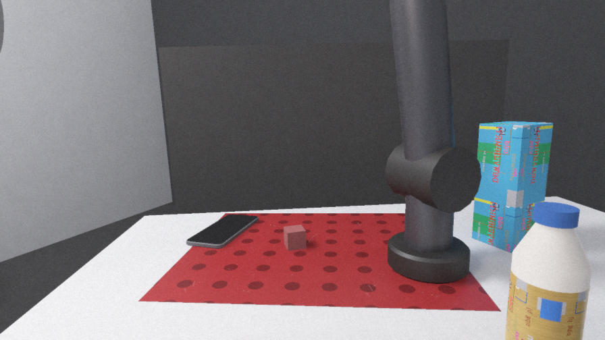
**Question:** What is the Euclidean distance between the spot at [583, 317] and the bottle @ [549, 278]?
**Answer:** 46 mm

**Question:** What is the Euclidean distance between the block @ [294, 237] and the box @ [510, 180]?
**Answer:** 346 mm

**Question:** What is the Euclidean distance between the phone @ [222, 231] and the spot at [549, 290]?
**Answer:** 505 mm

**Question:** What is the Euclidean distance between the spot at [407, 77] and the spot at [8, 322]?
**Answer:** 2453 mm

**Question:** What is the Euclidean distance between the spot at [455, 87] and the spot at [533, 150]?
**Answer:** 544 mm

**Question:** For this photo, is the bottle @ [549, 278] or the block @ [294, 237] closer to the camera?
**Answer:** The bottle

